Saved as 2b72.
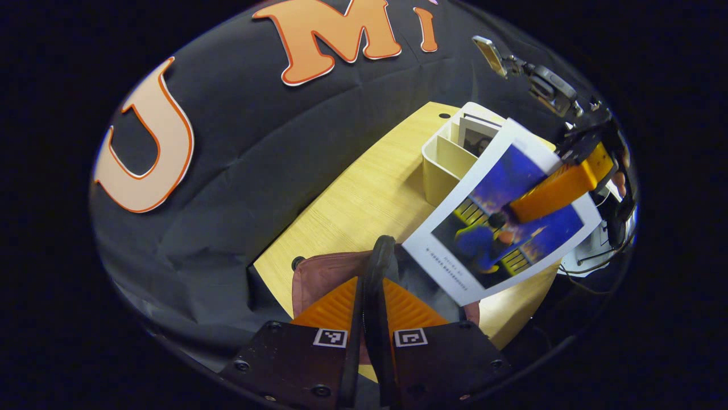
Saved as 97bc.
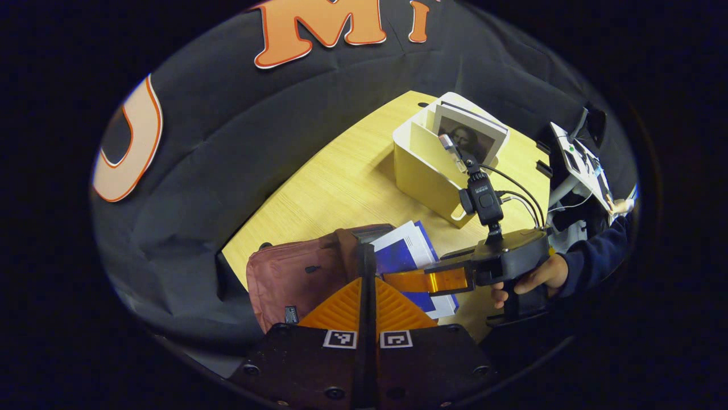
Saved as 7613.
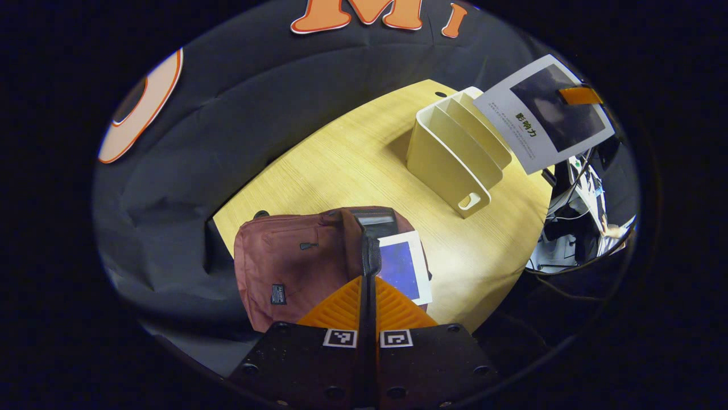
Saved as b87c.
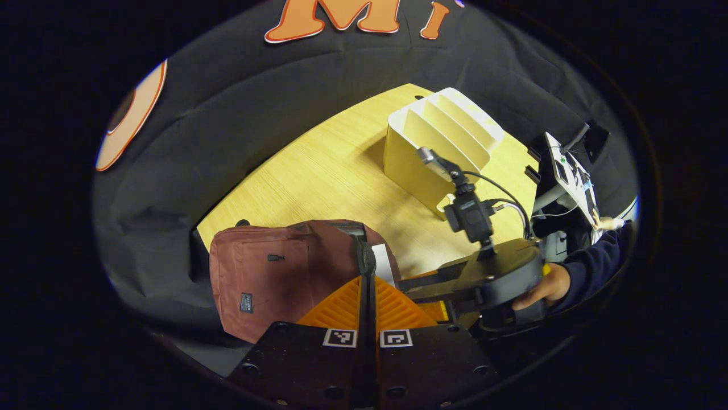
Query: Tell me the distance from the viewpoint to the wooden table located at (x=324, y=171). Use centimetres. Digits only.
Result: 52.3
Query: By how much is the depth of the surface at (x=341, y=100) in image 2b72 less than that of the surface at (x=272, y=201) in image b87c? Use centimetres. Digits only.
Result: 9.0
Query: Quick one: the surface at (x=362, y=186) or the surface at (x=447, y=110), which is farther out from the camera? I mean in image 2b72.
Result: surface at (x=447, y=110)
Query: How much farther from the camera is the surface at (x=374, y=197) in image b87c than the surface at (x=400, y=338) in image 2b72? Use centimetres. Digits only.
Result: 42.8
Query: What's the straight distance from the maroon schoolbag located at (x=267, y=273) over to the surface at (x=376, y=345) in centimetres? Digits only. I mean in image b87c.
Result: 35.0
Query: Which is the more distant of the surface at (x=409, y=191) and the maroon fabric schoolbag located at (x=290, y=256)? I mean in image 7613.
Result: surface at (x=409, y=191)
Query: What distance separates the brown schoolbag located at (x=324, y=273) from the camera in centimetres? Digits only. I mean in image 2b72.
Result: 39.7
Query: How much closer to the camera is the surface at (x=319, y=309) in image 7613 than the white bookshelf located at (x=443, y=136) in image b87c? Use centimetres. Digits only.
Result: 25.6
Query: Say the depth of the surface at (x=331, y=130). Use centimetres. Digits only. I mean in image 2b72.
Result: 45.6
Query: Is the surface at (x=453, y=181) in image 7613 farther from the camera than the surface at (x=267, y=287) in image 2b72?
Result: nope
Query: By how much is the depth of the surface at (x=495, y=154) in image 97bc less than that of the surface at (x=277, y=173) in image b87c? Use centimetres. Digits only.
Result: 21.1
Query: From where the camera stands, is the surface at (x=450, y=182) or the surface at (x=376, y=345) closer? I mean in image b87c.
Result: surface at (x=376, y=345)
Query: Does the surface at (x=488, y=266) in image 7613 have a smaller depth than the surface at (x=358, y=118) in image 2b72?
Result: yep
